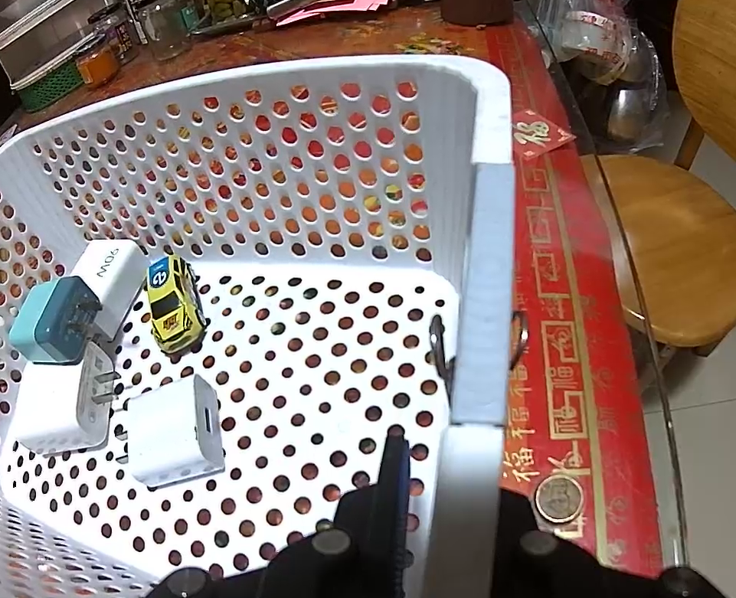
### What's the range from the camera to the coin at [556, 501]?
0.176 m

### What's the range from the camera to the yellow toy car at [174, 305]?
0.240 m

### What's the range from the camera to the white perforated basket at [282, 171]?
0.224 m

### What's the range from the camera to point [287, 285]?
0.259 m

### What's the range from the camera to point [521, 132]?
0.329 m

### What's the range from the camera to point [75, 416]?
0.199 m

